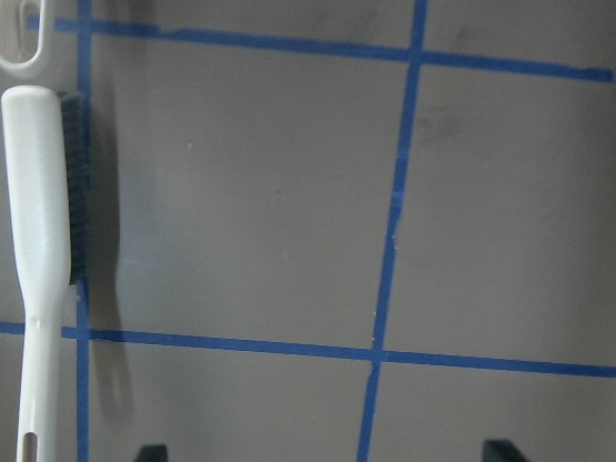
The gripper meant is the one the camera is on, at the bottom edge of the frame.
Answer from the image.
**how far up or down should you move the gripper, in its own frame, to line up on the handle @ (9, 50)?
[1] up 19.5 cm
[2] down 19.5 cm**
1

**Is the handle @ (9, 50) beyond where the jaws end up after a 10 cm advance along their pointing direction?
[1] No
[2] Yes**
2

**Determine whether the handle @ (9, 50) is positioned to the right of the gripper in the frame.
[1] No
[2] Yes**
1

